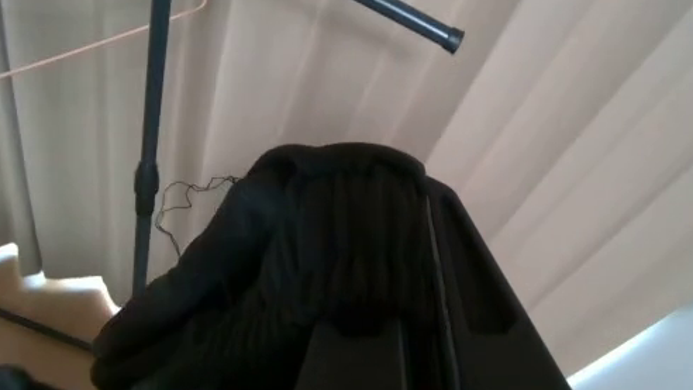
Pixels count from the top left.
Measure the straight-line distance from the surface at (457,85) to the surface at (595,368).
80.3 centimetres.
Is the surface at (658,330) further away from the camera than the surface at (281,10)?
Yes.
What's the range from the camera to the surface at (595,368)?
106.7 centimetres.
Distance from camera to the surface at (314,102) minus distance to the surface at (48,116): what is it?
-13.4 centimetres.
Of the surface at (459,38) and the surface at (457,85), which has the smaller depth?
The surface at (459,38).
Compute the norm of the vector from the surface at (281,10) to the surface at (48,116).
57.3 centimetres.
